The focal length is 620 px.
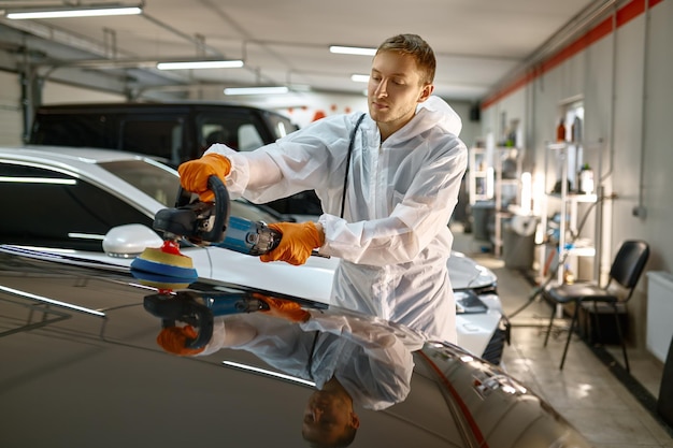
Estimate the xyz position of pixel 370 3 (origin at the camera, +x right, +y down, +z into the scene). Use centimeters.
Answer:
(35, -230, 647)

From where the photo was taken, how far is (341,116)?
223cm

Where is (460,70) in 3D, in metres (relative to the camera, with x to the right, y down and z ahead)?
(2.17, -2.68, 10.83)

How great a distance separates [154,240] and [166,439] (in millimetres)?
1710

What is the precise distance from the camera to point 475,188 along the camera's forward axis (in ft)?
42.5

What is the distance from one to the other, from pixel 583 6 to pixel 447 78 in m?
6.15

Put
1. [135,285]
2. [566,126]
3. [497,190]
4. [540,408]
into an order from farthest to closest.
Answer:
[497,190] > [566,126] > [135,285] > [540,408]

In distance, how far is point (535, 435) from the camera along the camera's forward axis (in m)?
1.12

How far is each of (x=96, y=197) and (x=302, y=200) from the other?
8.64 ft

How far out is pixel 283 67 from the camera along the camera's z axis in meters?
13.1

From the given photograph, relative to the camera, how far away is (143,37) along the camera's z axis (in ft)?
33.0

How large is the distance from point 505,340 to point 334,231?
1.92m

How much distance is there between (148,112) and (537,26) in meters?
4.31

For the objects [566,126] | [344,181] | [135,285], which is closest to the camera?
[135,285]

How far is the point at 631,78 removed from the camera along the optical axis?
17.7 feet

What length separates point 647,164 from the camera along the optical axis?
4.98m

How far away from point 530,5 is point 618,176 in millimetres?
1842

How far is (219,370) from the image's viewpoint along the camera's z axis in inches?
43.1

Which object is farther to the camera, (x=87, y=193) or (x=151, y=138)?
(x=151, y=138)

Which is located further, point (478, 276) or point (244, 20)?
point (244, 20)

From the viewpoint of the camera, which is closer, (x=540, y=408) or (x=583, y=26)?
(x=540, y=408)

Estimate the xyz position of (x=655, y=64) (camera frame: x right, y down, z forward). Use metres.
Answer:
(2.50, -1.25, 4.86)

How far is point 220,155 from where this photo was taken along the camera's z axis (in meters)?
1.76
